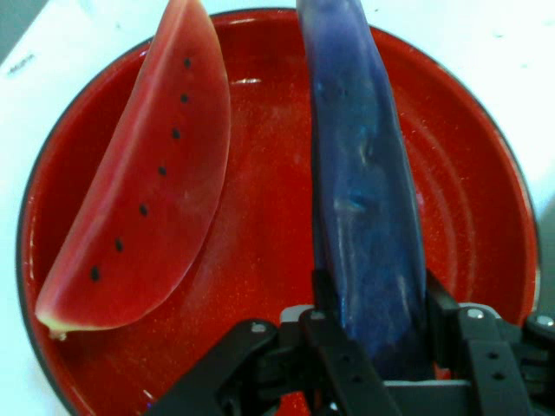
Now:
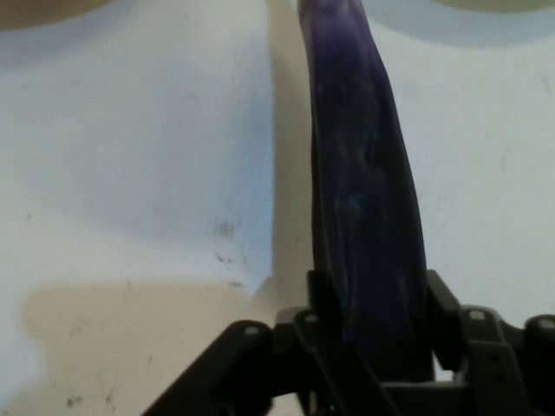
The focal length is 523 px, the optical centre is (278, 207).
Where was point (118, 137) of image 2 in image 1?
out of view
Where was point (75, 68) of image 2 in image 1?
out of view
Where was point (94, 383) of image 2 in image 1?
out of view
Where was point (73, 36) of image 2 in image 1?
out of view
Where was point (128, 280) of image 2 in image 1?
out of view
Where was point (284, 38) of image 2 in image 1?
out of view
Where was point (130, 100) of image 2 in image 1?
out of view
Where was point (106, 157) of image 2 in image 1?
out of view
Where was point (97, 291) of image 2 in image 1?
out of view
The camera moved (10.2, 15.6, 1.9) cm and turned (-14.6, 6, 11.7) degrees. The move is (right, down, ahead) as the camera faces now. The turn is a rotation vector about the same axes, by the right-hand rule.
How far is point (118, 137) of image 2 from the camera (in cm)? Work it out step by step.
In image 1: out of view, so can't triangulate
Estimated depth ≈ 24.4 cm
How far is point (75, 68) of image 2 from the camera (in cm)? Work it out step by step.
In image 1: out of view, so can't triangulate
Estimated depth ≈ 24.5 cm
